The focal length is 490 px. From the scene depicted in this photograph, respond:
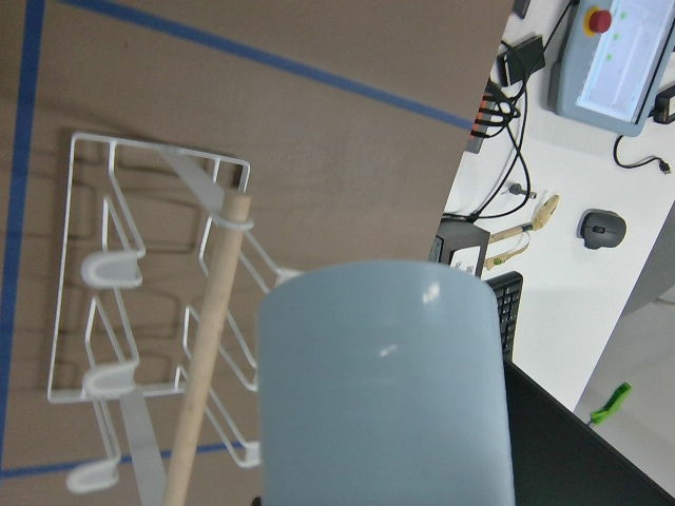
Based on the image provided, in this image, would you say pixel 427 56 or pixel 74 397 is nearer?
pixel 74 397

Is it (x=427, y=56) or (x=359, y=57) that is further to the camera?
(x=427, y=56)

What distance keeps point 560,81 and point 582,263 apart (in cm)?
37.5

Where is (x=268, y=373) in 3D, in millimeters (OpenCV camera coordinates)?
(-17, 30, 118)

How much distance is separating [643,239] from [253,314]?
0.853 meters

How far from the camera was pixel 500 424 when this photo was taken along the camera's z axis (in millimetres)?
114

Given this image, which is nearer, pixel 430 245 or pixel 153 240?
pixel 153 240

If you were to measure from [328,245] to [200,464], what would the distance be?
0.896 ft

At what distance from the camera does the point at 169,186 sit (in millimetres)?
392

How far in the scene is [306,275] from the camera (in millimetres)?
115

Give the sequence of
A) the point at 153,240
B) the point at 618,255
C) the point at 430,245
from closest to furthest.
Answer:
the point at 153,240 < the point at 430,245 < the point at 618,255

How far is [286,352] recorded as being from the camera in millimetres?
113

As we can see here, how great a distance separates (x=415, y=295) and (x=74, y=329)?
380 millimetres

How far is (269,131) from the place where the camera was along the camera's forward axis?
417mm

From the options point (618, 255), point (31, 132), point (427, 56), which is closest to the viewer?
point (31, 132)

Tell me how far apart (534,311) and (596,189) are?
0.238 m

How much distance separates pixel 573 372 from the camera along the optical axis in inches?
41.12

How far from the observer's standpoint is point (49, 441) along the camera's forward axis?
1.410 feet

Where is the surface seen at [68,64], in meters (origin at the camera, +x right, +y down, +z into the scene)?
(-0.185, -0.128, 0.332)

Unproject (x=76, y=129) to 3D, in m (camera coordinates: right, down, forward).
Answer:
(-0.188, -0.088, 0.349)

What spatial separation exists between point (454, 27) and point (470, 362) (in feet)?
1.429

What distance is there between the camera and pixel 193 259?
42.6 centimetres

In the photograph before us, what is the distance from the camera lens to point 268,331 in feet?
0.398
